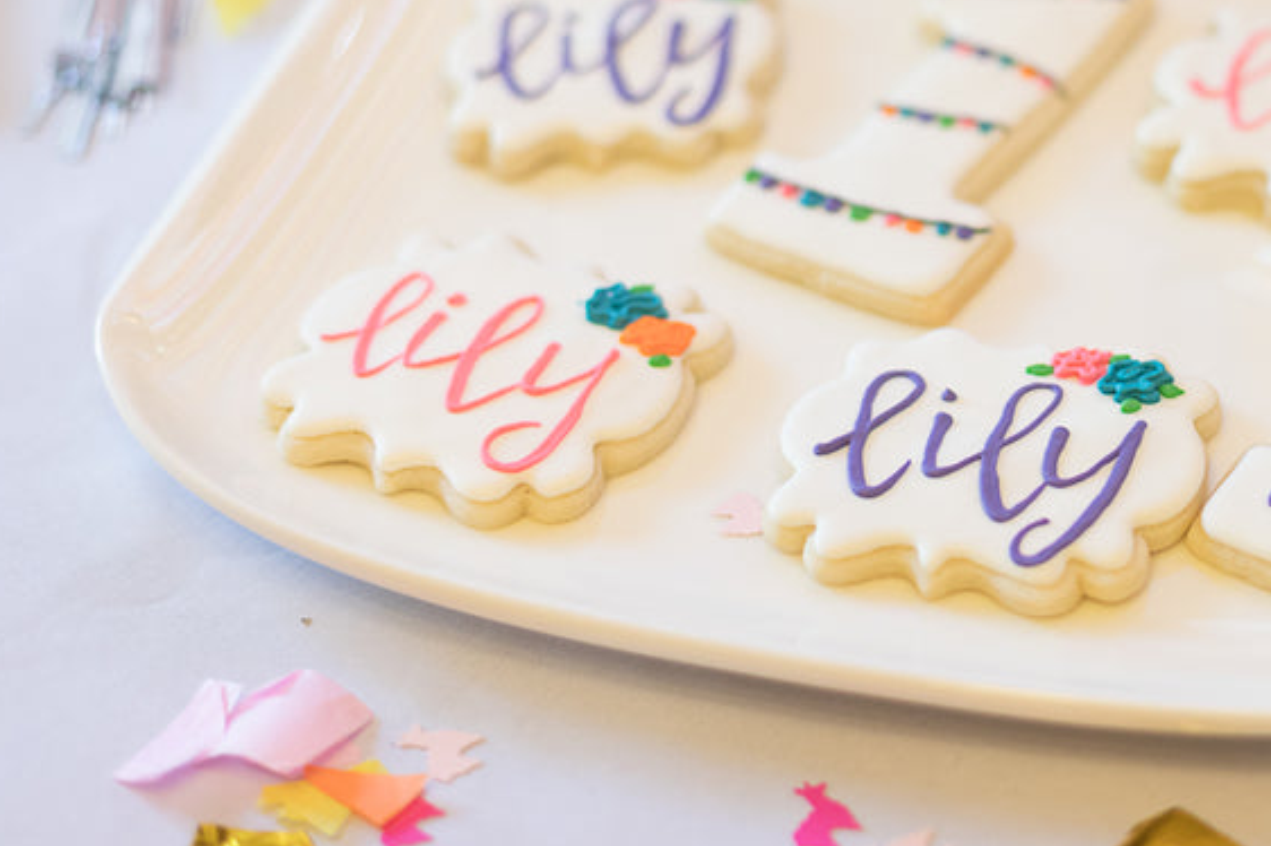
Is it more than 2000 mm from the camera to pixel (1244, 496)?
No
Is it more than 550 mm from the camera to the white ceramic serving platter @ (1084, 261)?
Yes
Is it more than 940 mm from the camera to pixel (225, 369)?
No
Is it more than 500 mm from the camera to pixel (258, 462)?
Yes
